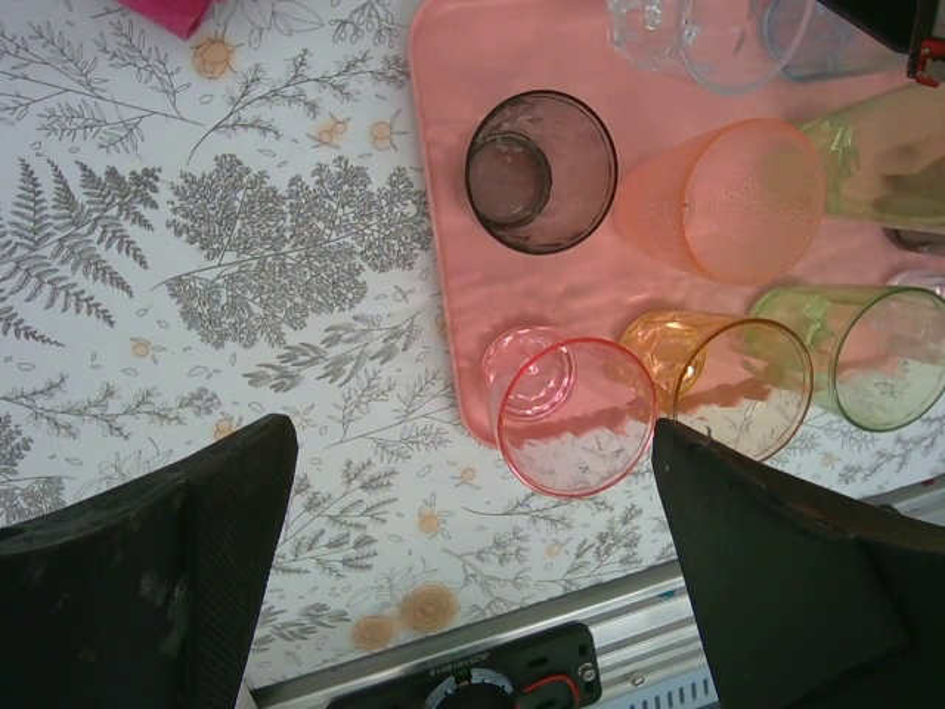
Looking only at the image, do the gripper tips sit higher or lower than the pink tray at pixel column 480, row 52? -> Lower
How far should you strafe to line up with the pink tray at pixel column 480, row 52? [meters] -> 0.003 meters to the right
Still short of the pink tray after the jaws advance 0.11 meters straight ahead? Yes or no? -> Yes
